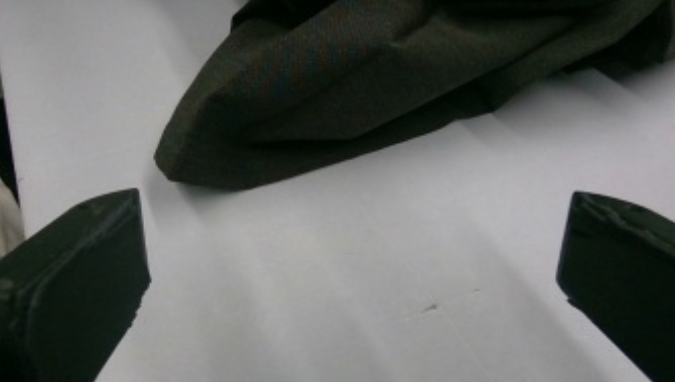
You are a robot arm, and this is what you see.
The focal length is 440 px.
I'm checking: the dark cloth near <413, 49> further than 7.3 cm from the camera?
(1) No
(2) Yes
(2) Yes
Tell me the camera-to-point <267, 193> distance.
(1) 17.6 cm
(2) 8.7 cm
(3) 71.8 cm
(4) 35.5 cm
(1) 17.6 cm
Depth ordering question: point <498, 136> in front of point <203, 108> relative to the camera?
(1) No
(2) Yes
(1) No
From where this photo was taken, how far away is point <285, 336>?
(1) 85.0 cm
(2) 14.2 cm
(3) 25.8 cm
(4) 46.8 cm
(2) 14.2 cm
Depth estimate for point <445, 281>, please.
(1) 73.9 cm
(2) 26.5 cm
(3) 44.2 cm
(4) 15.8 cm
(4) 15.8 cm
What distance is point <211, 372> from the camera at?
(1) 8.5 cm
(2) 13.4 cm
(2) 13.4 cm
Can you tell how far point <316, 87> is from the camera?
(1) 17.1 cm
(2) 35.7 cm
(1) 17.1 cm
